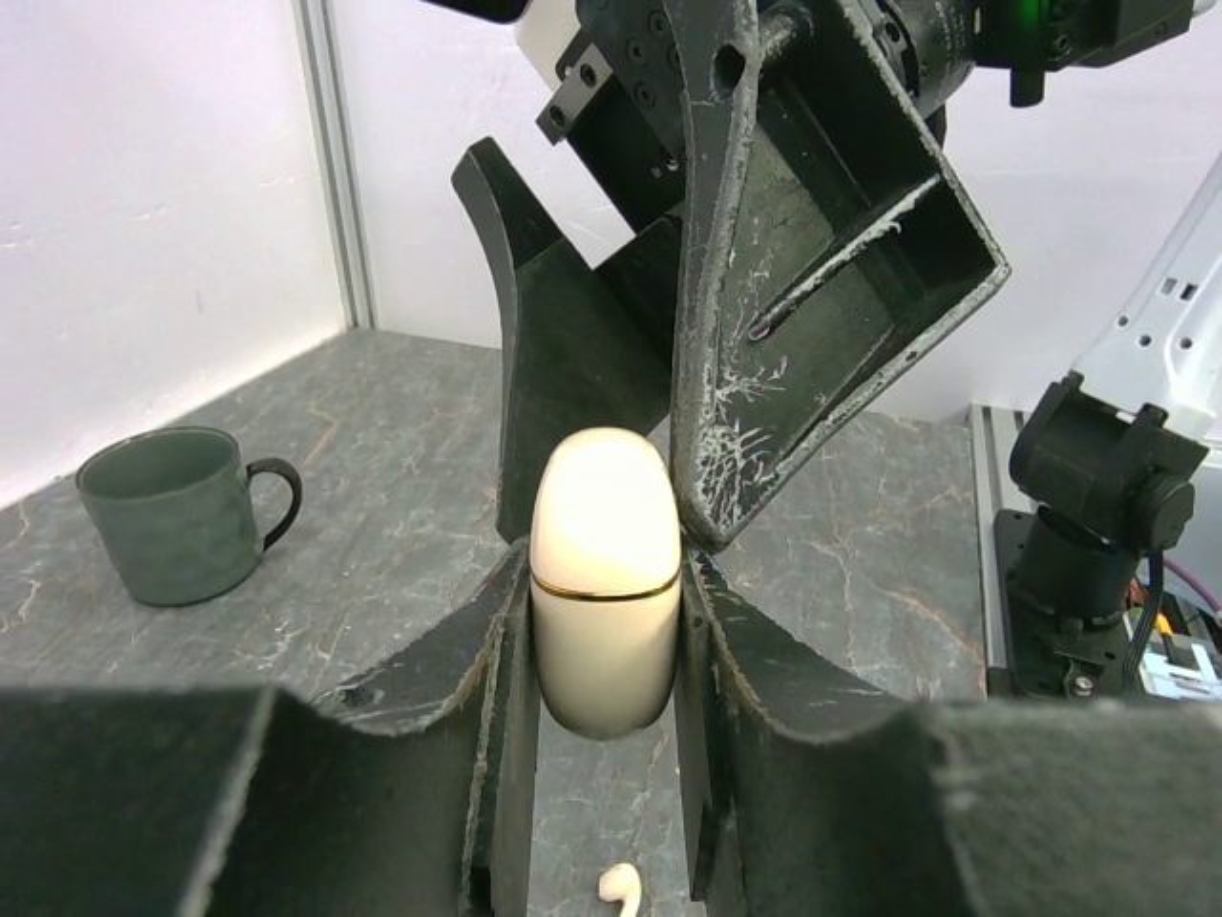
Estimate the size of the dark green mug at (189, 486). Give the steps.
Actual size ≈ 11.7 cm
Edges: (162, 429), (237, 586)
Size in the image = √((237 - 162)² + (586 - 429)²) = 174 px
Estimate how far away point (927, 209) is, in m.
0.142
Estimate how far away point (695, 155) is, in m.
0.136
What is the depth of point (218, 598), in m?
0.485
